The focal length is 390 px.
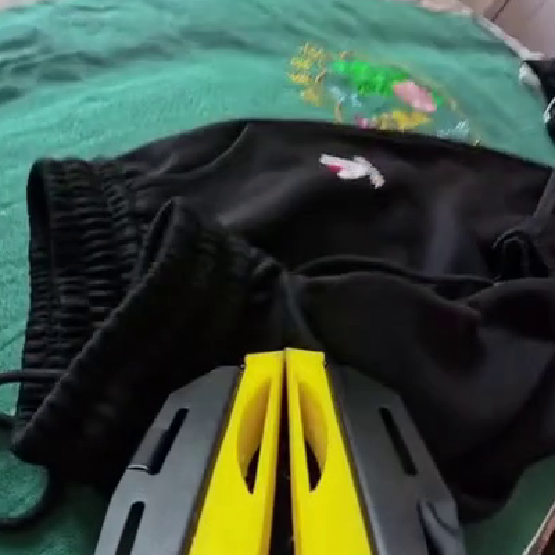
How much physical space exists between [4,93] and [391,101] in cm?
51.7

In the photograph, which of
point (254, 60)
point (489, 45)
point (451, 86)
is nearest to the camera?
point (254, 60)

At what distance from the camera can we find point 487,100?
2.390 ft

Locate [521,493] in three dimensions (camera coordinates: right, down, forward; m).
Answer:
(0.229, 0.189, 0.281)

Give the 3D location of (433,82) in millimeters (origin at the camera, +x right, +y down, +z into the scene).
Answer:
(282, -373, 664)

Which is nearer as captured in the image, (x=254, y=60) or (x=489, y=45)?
(x=254, y=60)

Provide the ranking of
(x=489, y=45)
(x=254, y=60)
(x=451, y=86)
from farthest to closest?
(x=489, y=45) → (x=451, y=86) → (x=254, y=60)

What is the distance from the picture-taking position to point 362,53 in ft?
2.055

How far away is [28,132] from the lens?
1.122 ft

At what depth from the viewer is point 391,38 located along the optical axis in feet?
2.350

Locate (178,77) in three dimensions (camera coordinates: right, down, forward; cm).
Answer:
(-11.9, -24.8, 44.8)

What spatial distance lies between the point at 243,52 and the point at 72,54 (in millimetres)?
227

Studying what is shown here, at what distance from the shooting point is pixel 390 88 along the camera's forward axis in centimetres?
58.9

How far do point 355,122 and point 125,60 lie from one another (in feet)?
0.990

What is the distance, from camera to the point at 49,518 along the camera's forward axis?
0.607 feet

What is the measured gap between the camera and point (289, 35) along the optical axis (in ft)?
1.889

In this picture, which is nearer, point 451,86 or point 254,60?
point 254,60

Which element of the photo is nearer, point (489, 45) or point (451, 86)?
point (451, 86)

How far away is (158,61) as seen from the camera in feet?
1.511

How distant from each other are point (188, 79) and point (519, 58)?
1.203m

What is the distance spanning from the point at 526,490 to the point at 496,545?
0.223ft

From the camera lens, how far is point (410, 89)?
0.610 metres

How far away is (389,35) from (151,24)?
477 millimetres
